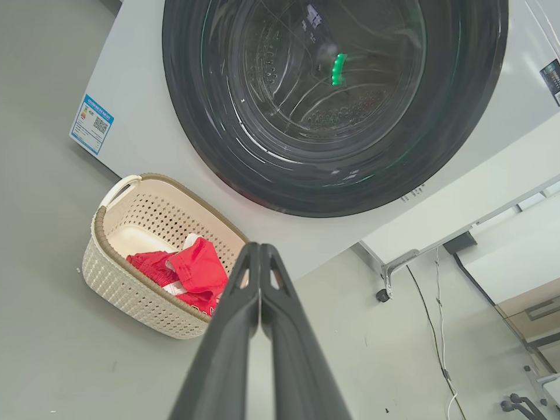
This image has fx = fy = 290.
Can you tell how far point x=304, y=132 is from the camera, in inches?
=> 19.9
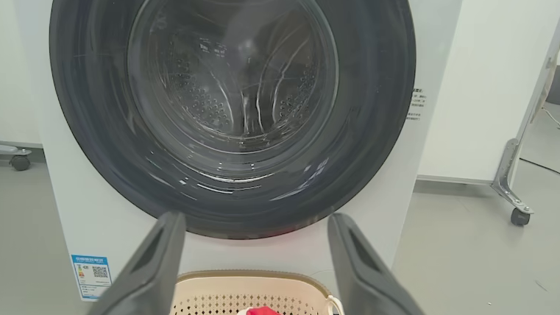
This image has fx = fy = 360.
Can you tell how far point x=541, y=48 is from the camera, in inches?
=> 40.7
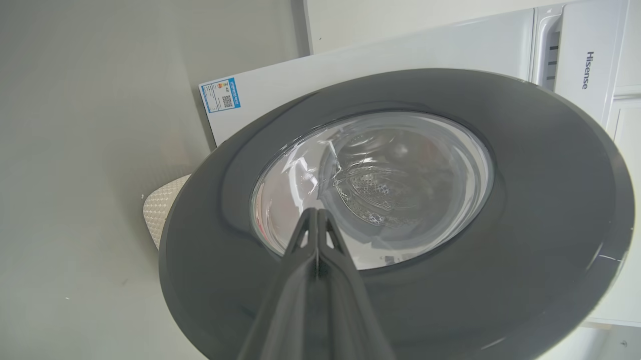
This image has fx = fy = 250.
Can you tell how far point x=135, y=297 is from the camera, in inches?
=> 17.9
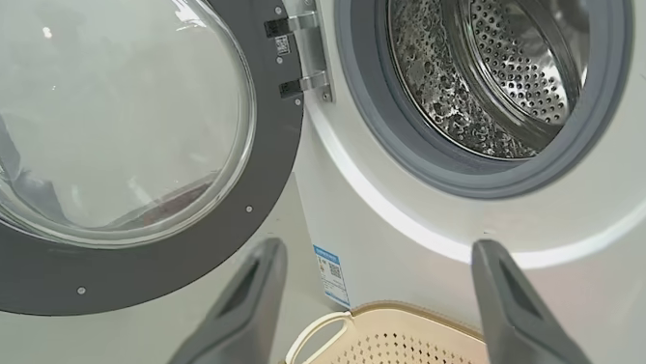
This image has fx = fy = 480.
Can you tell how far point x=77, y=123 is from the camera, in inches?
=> 17.7
